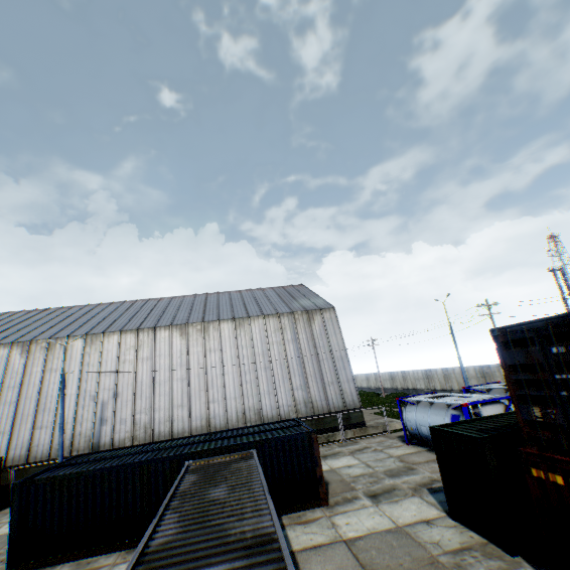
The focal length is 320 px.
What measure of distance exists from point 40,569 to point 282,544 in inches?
500

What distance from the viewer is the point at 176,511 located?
289 inches

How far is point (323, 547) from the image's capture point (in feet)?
34.4

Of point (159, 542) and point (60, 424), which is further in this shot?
point (60, 424)

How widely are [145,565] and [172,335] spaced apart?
2519 centimetres

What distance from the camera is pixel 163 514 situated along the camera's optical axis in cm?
726

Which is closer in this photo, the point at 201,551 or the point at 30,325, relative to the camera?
the point at 201,551

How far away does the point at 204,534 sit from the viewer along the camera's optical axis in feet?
19.8

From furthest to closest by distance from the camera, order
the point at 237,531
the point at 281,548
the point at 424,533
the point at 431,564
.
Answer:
the point at 424,533
the point at 431,564
the point at 237,531
the point at 281,548

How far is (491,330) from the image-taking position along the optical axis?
28.9 feet

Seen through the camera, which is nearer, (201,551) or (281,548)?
(281,548)

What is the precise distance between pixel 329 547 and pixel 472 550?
421cm

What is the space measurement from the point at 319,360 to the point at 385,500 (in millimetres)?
16253

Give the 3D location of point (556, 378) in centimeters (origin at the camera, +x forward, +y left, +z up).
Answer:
(725, -601, -211)

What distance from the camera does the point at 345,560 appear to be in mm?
9613

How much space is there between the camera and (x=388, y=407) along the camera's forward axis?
40.7 metres

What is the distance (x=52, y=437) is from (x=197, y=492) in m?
22.7

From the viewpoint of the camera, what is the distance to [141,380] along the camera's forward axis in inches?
1055

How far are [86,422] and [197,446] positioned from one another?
15199 mm

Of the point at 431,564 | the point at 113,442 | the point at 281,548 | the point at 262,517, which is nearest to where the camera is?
the point at 281,548

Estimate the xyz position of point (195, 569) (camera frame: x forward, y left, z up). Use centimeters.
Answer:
(488, 138, -441)

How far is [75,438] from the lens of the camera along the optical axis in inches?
949

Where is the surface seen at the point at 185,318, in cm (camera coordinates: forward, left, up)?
(3133, 975, -348)
